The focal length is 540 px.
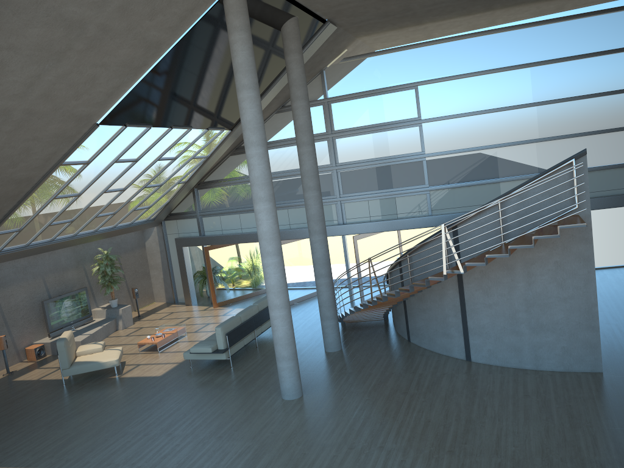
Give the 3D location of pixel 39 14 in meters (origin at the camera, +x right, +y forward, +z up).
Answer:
(-3.35, 6.66, 2.71)

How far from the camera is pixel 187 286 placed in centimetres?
1781

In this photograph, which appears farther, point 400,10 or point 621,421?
point 400,10

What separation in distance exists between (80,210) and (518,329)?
10.2 metres

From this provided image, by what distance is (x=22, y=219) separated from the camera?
1160 centimetres

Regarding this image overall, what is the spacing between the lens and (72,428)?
9431 mm

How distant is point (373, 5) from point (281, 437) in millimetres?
8714

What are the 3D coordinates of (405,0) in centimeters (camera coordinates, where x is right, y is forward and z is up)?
(197, 1136, 490)

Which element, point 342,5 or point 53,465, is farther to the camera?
point 342,5

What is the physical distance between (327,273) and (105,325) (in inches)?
296

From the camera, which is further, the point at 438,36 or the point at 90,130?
the point at 438,36

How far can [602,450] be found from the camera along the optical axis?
667 centimetres

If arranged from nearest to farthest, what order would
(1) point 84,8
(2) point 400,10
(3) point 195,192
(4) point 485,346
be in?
(1) point 84,8 < (4) point 485,346 < (2) point 400,10 < (3) point 195,192

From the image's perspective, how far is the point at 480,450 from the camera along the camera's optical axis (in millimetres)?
7035

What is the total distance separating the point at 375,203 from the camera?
48.7ft

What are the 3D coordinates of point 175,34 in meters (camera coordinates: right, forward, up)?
(-2.23, 8.86, 3.27)

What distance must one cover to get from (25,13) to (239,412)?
665 centimetres

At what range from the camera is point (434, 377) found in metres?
9.51

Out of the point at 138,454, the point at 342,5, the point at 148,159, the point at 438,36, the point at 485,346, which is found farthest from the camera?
the point at 438,36

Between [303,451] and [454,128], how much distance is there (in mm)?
9392

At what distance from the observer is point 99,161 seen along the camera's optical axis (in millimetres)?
11321

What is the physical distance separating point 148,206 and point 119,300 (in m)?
3.60

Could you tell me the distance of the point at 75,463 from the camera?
816 cm
